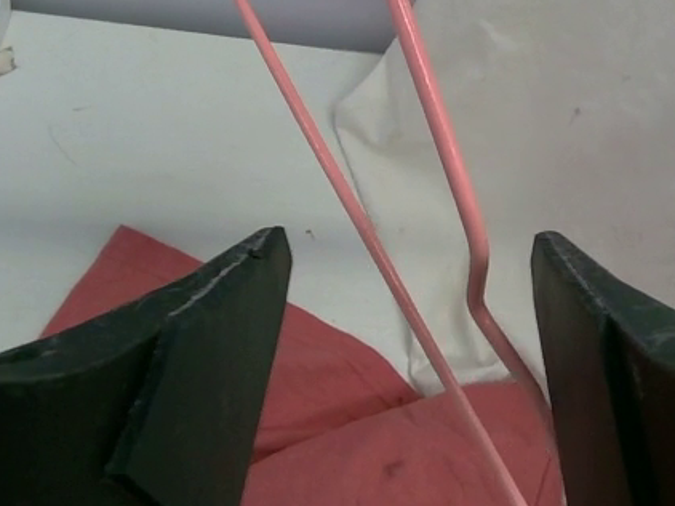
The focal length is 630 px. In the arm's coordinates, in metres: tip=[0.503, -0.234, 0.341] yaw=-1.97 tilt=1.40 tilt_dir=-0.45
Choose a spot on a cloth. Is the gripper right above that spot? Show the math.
Cloth: pixel (367, 463)
Where the gripper would land: (295, 417)
Offset right in the picture ≈ 0.045 m
Offset up in the picture ≈ -0.029 m
Picture right, in the arm's axes = (cos(yaw), sin(yaw)) = (cos(-1.97), sin(-1.97)) = (-0.389, -0.921)
Picture up, in the arm's axes = (-sin(yaw), cos(yaw)) = (0.921, -0.389)
Move = offset right * picture right + offset up * picture up = 0.045 * (-0.389, -0.921) + (-0.029) * (0.921, -0.389) = (-0.044, -0.030) m
Target = tip + move = (0.503, -0.234) + (-0.044, -0.030) = (0.459, -0.264) m
Distance to move = sqrt((-0.044)^2 + (-0.030)^2) = 0.053 m
Lined up (within 0.02 m)? 0.053 >= 0.02, so no
